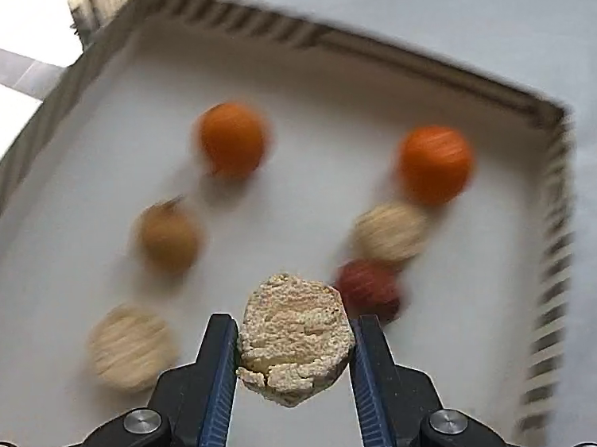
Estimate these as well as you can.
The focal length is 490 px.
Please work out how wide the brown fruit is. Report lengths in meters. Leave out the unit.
0.025

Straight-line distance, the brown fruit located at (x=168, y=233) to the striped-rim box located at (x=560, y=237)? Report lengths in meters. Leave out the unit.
0.151

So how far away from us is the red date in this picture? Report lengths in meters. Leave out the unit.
0.178

